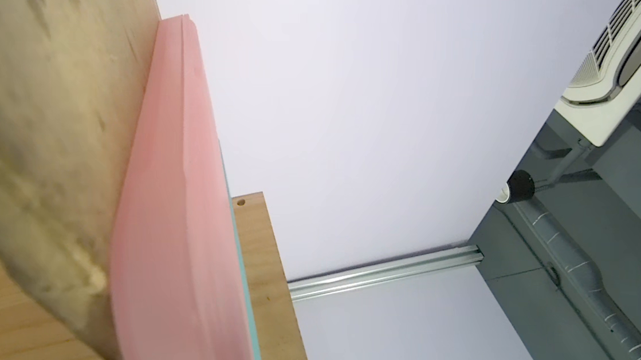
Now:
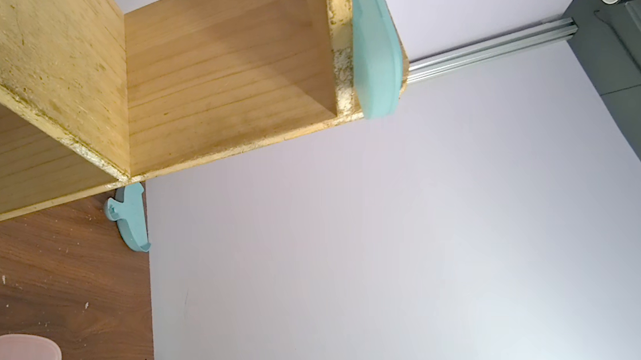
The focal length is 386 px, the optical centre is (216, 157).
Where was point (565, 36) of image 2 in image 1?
[473, 262]
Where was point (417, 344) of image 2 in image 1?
out of view
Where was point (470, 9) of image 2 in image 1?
[386, 231]
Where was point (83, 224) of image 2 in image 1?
out of view
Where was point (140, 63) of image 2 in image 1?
out of view
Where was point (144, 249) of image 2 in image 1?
out of view
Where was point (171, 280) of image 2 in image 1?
out of view
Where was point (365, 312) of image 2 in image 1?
out of view
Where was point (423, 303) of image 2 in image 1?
out of view
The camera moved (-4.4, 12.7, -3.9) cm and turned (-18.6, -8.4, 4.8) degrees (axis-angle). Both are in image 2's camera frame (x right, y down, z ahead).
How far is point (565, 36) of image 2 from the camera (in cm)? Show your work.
Same point in image 1: (473, 262)
Lens distortion: small, but non-square pixels can throw off triangulation
Estimated depth ~ 75.5 cm
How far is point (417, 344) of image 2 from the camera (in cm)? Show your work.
Same point in image 1: out of view, so can't triangulate
Estimated depth ~ 66.7 cm
